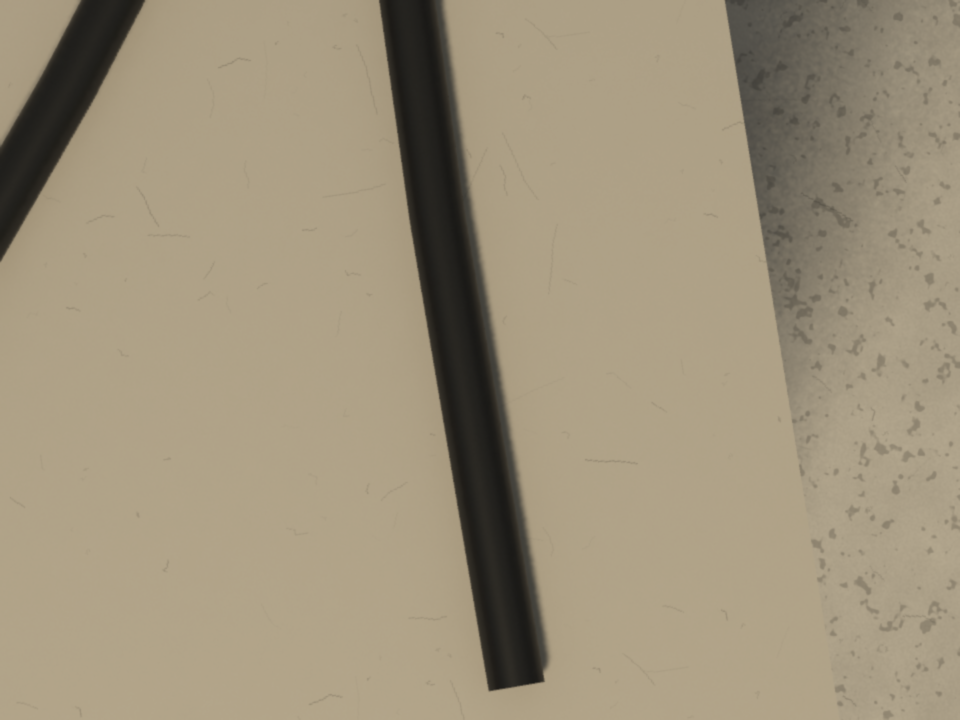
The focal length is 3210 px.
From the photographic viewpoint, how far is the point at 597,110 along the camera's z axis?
36.7 centimetres

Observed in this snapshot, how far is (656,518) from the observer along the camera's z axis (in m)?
0.362

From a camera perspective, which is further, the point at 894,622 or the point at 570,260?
the point at 894,622

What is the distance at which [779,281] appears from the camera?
36.53 inches

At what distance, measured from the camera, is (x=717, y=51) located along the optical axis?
1.206 ft

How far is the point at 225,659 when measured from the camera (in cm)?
36.0

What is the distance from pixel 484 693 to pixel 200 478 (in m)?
0.040

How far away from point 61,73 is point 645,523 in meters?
0.083

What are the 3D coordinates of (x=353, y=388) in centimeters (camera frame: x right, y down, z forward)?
(-1.4, 0.3, 36.3)

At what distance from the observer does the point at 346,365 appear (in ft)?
1.193

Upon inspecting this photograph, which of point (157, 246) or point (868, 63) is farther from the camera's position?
point (868, 63)

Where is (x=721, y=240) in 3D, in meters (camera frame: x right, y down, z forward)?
(0.027, -0.014, 0.365)

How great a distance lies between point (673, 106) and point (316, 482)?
2.33 inches

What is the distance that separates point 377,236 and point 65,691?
0.062 m

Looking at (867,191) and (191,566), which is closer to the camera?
(191,566)

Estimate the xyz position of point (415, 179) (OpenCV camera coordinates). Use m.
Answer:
(-0.007, -0.020, 0.360)

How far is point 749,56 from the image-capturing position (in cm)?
93.5

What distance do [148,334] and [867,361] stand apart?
58.1 cm

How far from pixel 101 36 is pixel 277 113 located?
0.022 m

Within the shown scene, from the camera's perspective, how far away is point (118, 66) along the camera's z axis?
36.7cm

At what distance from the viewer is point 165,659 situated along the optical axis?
1.181 feet
